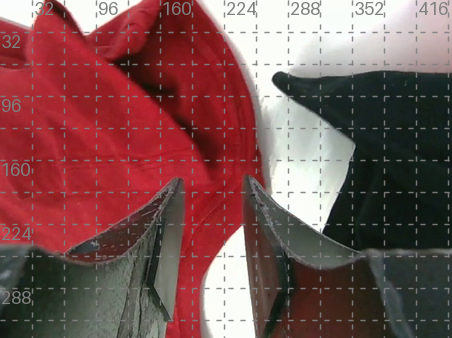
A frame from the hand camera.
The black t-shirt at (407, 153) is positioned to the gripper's right.
